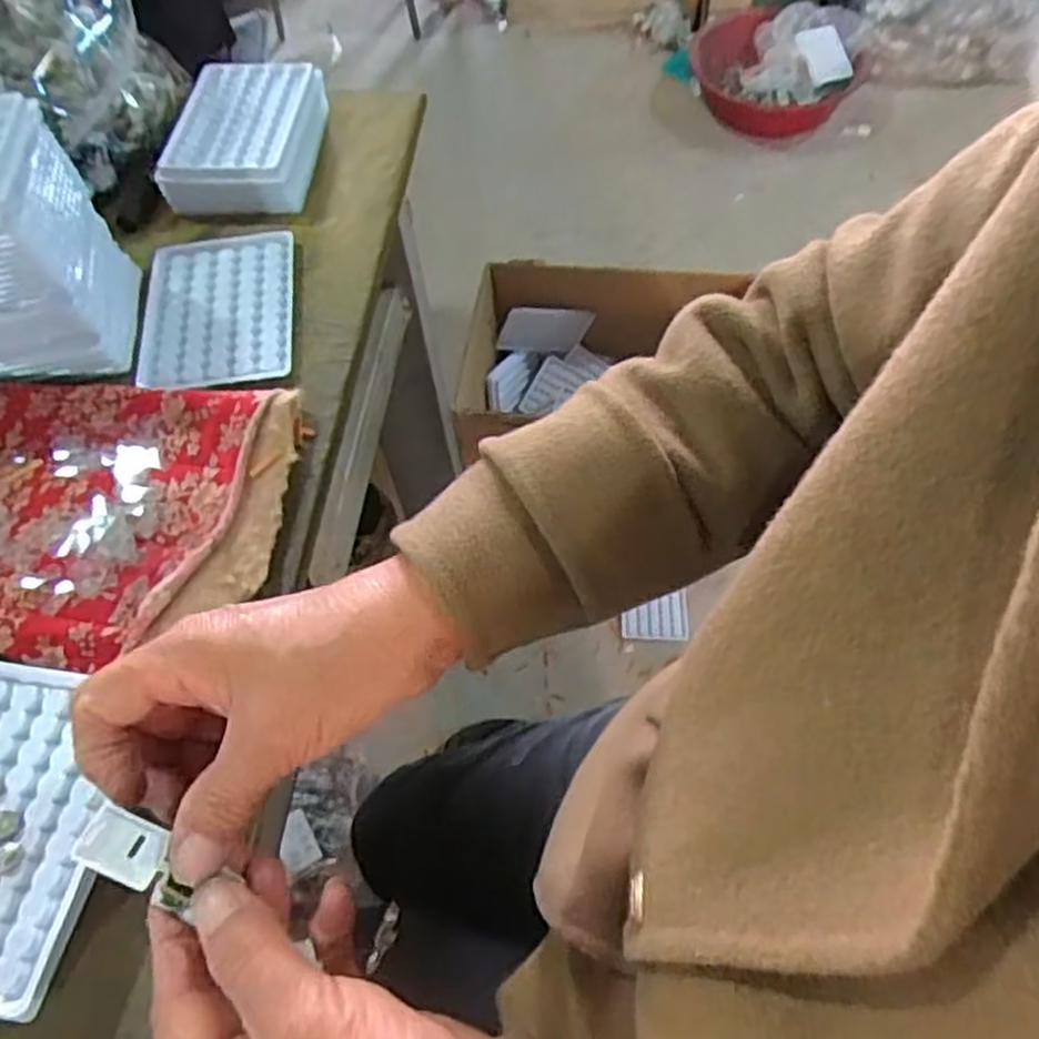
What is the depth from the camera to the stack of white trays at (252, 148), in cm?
57.8
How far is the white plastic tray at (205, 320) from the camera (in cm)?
51.6
